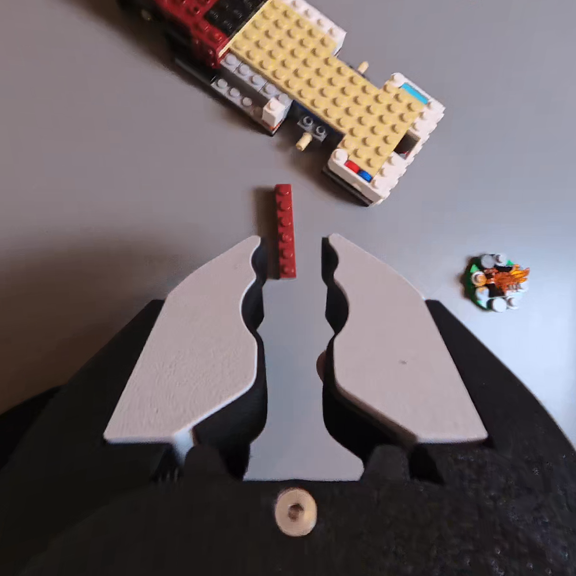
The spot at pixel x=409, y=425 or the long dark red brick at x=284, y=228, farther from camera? The more distant is the long dark red brick at x=284, y=228.
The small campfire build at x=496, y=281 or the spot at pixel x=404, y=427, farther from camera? The more distant is the small campfire build at x=496, y=281.
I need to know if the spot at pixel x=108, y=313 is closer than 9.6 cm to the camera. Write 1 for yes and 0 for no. 0
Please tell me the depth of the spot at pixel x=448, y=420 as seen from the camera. Estimated at 6.7 cm.
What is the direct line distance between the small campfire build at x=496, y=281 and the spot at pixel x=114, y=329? I get 19.4 cm.
